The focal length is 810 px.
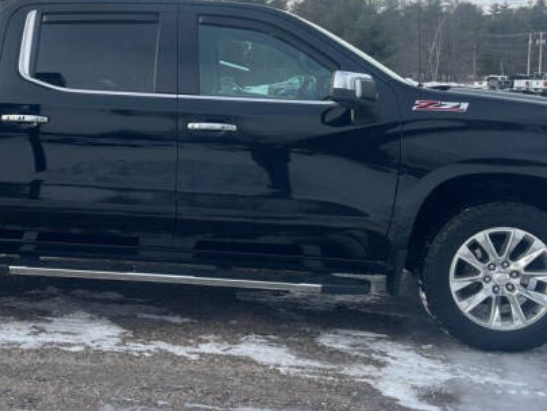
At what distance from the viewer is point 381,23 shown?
44.3 meters

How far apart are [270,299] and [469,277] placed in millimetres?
1564

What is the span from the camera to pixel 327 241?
4927 millimetres

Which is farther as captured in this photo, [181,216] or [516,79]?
[516,79]

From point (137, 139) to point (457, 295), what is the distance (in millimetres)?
2101

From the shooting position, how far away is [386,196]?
488 cm

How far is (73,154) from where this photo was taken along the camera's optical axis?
15.6ft

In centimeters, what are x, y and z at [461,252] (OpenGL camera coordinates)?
(108, -26, -492)

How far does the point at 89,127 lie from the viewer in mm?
4730

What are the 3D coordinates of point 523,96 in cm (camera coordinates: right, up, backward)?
(158, 70, -533)

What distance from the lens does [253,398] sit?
4.16 metres

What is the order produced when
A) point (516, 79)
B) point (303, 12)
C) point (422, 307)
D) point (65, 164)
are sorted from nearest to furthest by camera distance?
1. point (65, 164)
2. point (422, 307)
3. point (303, 12)
4. point (516, 79)

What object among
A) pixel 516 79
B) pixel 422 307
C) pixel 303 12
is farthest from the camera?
pixel 516 79

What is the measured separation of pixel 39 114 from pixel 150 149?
0.71m

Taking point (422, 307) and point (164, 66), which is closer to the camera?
point (164, 66)

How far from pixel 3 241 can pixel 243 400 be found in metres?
1.89

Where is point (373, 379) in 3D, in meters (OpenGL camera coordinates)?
(0.53, -0.93, -4.56)

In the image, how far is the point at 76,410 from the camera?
3.86 meters

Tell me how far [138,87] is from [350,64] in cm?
129

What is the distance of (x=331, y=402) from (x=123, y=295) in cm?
214

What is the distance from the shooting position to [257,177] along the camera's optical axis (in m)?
4.81

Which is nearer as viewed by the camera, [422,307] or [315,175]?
[315,175]

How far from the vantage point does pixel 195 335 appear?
504 cm
